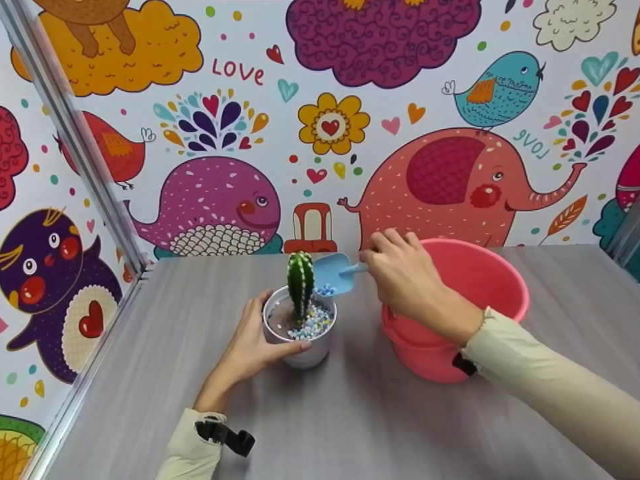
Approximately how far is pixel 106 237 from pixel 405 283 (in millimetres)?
717

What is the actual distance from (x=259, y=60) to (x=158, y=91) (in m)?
0.211

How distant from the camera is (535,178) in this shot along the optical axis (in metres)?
0.786

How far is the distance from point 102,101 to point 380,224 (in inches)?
25.84

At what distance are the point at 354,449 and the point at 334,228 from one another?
47.2 cm

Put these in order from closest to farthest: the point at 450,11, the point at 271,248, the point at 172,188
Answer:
the point at 450,11
the point at 172,188
the point at 271,248

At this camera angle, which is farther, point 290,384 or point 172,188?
point 172,188

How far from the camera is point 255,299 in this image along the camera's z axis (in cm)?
59.0

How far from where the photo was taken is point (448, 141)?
2.383 feet

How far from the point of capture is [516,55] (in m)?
0.634

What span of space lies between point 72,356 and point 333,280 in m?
0.565

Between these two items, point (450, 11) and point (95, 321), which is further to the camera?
point (95, 321)

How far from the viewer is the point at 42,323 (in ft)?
2.001

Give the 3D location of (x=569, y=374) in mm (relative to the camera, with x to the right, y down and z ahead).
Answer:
(255, 138, 382)

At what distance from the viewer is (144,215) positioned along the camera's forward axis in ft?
2.724

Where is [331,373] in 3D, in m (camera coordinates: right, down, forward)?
(0.020, 0.245, 0.649)

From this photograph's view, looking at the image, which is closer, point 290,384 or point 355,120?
point 290,384

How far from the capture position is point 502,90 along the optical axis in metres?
0.667

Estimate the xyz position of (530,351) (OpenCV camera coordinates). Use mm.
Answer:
(228, 121, 400)

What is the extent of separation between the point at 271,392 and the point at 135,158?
1.851 ft

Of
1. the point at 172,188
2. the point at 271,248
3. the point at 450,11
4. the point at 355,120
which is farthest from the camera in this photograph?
the point at 271,248

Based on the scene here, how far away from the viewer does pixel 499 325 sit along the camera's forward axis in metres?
0.414

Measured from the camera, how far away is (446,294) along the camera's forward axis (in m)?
0.456
